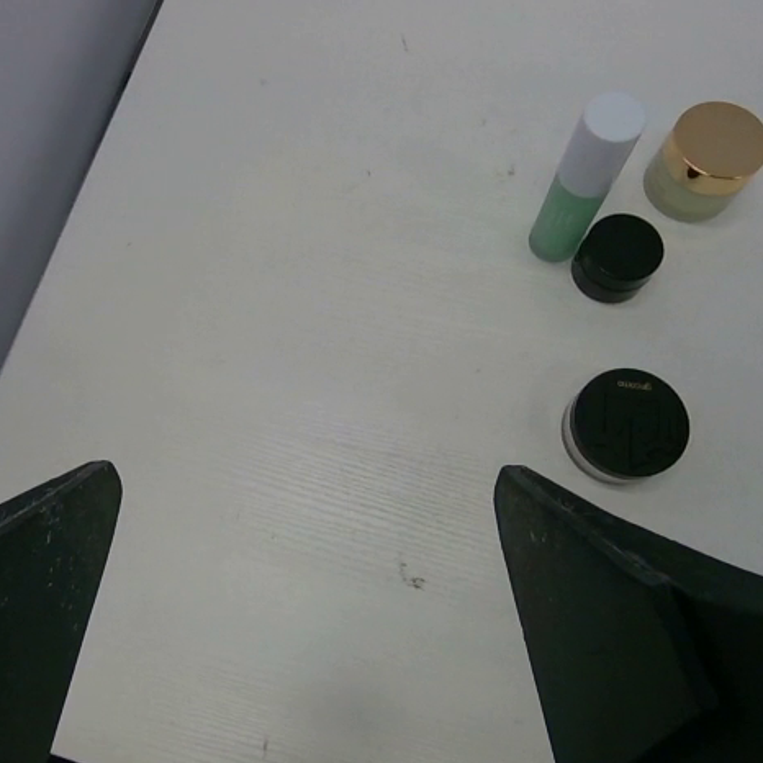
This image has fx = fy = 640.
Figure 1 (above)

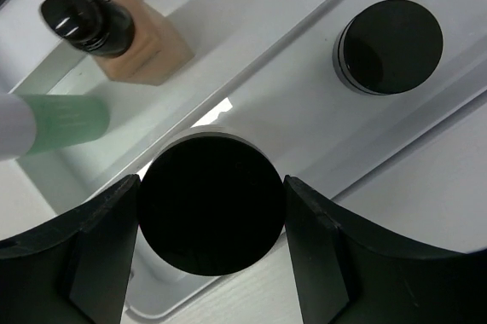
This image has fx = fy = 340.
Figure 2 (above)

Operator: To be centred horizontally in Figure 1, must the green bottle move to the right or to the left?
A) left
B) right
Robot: A
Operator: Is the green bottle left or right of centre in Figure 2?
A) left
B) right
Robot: A
